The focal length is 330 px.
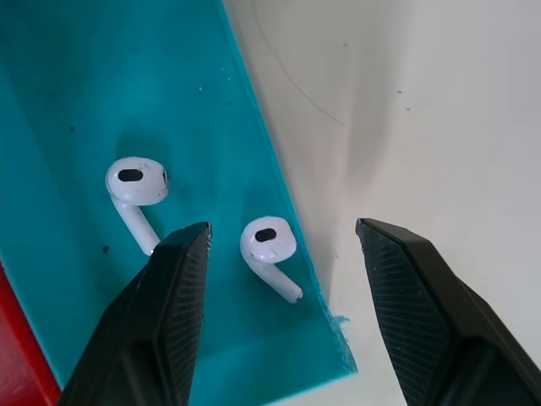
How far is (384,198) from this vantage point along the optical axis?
0.434 ft

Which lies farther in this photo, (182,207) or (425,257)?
(182,207)

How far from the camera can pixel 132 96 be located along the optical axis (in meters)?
0.12

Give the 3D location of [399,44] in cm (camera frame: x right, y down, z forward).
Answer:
(5.1, -6.1, 12.8)

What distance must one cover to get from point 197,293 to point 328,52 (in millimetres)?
100

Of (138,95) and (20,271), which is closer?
(20,271)

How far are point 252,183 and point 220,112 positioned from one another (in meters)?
0.03

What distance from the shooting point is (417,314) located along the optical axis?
68 mm

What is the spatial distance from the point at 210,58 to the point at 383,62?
6.6 cm

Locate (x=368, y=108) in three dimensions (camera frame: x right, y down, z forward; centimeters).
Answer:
(3.9, -3.7, 13.0)

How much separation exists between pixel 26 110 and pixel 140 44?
0.146ft

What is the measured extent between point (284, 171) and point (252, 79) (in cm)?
3.7

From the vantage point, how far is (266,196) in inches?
4.89

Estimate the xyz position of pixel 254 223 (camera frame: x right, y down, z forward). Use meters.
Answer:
(-0.004, 0.007, 0.118)

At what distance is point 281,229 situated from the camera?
0.12 m

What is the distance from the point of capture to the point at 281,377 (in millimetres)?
111

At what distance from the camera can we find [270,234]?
0.12 meters

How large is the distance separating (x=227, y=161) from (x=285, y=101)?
3.2cm

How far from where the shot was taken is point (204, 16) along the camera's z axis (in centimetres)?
11.5

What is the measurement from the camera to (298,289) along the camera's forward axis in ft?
0.40

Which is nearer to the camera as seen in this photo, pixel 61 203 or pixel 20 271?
pixel 20 271
